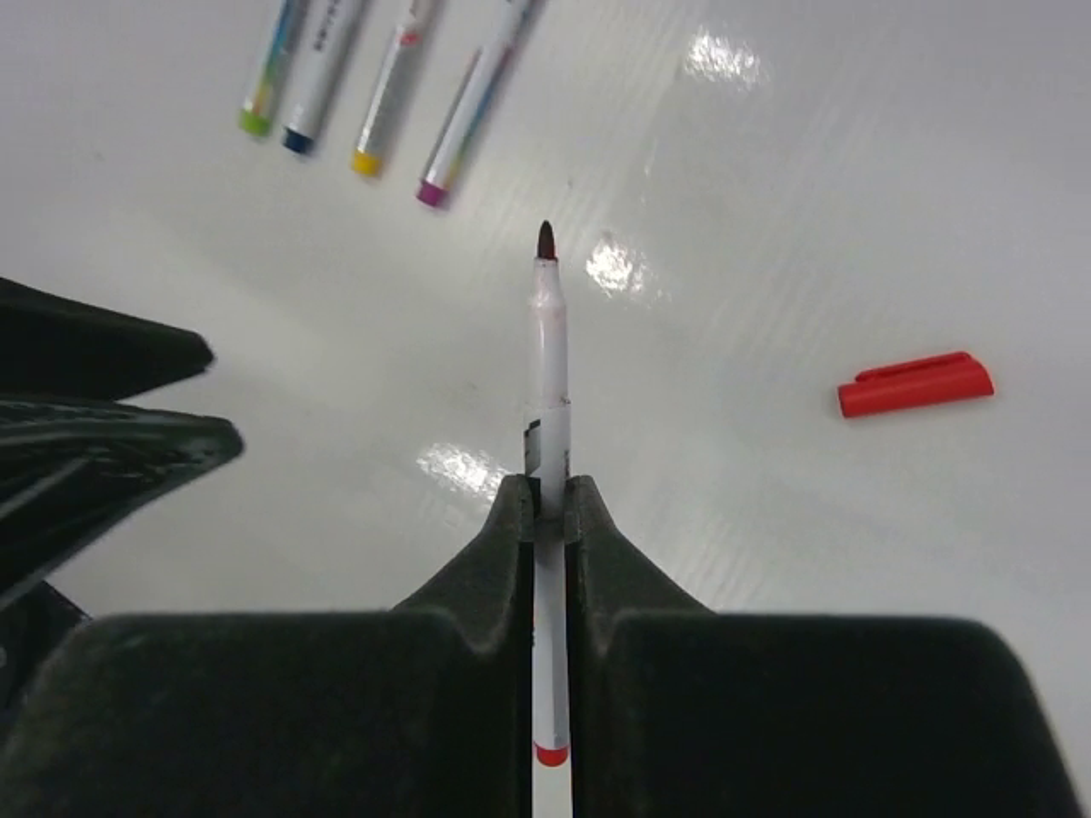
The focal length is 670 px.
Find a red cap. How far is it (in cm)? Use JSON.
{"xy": [952, 375], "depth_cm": 19.8}
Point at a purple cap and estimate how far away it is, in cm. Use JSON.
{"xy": [430, 195], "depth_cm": 25.0}
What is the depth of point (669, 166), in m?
0.226
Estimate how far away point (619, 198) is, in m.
0.233
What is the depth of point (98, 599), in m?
0.346
